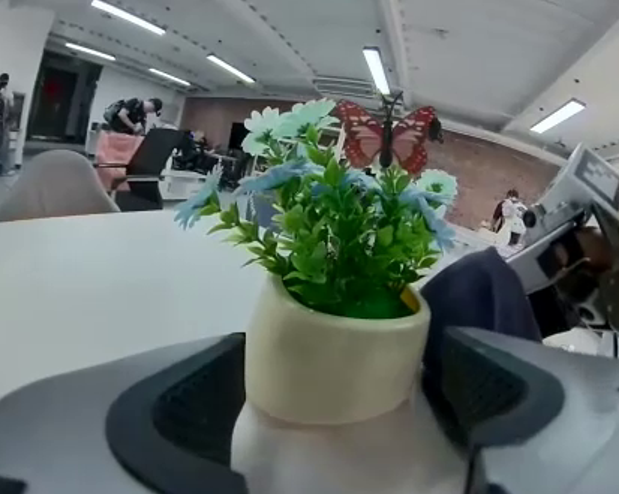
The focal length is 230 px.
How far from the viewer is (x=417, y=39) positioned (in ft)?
6.160

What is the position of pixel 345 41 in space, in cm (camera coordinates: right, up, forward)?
(40.4, 291.5, 242.4)

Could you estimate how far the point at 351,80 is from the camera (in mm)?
3482

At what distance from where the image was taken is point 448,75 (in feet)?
7.667

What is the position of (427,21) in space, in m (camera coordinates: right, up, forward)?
(1.181, 2.428, 1.513)

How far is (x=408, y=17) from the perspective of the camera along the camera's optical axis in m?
1.565

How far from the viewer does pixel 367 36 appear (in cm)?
217.2

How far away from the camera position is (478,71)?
1924mm

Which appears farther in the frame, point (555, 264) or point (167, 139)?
point (167, 139)

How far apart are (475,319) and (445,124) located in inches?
183.94

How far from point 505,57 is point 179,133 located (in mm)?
3433

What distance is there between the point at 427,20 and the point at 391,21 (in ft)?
1.400

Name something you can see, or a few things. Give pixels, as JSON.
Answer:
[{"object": "pot", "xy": [334, 360]}]

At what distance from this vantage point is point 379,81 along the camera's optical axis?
267.8 centimetres

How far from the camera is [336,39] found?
2458 mm

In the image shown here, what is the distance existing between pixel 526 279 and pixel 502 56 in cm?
322.9
